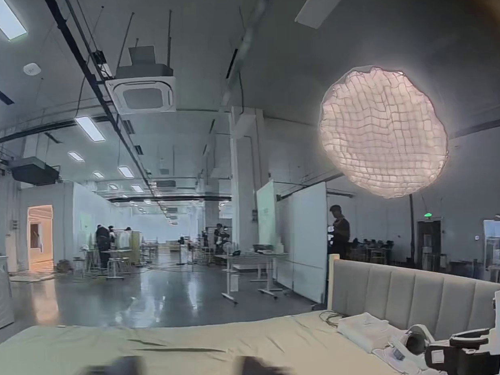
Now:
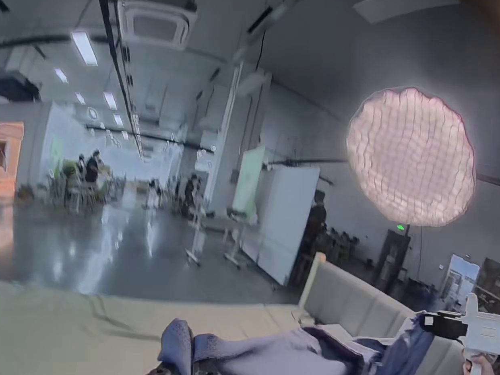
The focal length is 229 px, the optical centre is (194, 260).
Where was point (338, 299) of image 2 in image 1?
[359, 289]
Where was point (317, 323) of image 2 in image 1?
[343, 317]
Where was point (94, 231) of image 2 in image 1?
[135, 292]
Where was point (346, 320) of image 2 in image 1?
[370, 306]
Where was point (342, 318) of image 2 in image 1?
[367, 306]
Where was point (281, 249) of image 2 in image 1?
[311, 270]
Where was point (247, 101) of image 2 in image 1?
[247, 142]
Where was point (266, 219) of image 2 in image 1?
[291, 245]
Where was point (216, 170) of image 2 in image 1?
[237, 214]
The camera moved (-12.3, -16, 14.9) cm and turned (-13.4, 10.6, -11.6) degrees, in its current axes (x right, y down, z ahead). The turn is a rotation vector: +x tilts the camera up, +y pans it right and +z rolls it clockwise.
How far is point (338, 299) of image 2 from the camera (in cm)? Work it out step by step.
Same point in image 1: (359, 289)
Lens distortion: too large to triangulate
Depth by eye ≈ 113.1 cm
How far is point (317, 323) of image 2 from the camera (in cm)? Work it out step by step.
Same point in image 1: (343, 317)
Lens distortion: too large to triangulate
Depth by eye ≈ 119.4 cm
